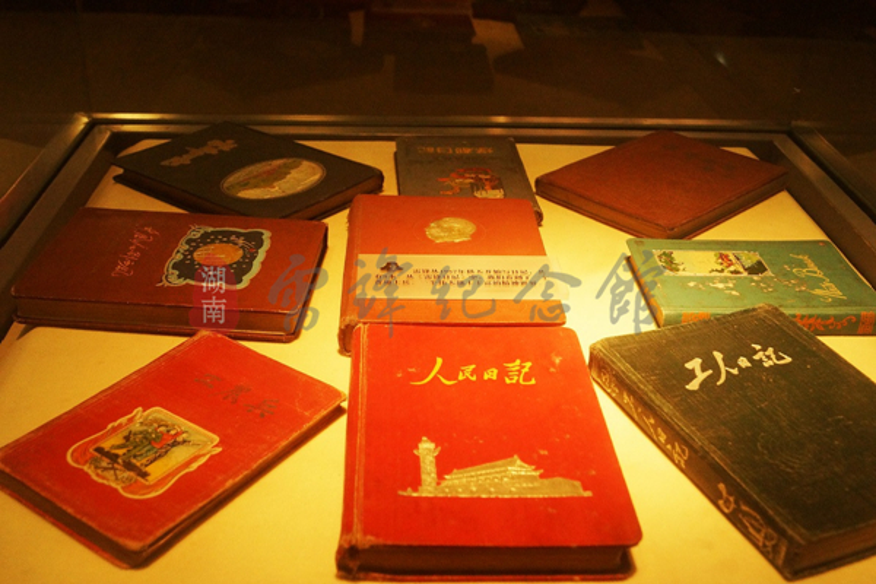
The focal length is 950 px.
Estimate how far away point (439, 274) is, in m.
0.647
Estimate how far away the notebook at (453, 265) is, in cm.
66.0
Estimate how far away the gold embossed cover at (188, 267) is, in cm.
64.6
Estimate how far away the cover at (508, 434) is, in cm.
50.4
